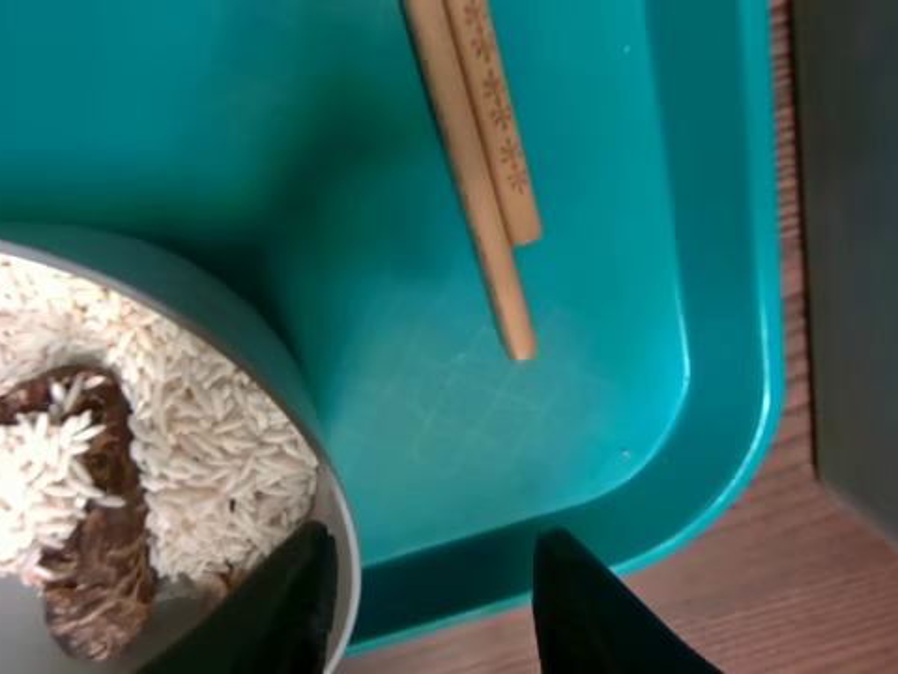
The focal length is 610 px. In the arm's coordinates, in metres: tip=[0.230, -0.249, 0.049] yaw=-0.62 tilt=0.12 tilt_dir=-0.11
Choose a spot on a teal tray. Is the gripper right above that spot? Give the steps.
Teal tray: pixel (214, 128)
Spot straight below the gripper: (412, 397)
Gap right in the picture ≈ -0.037 m
Gap up in the picture ≈ 0.060 m
Picture right, in the arm's axes = (cos(yaw), sin(yaw)) = (cos(-0.62), sin(-0.62)) = (0.814, -0.581)
Picture up, in the arm's axes = (-sin(yaw), cos(yaw)) = (0.581, 0.814)
Move = gap right × picture right + gap up × picture up = -0.037 × (0.814, -0.581) + 0.060 × (0.581, 0.814) = (0.005, 0.070) m
Goal = tip + move = (0.230, -0.249) + (0.005, 0.070) = (0.235, -0.179) m
Distance to move = √(0.005² + 0.070²) = 0.070 m
Lined up (within 0.02 m)? 0.070 ≥ 0.02, so no
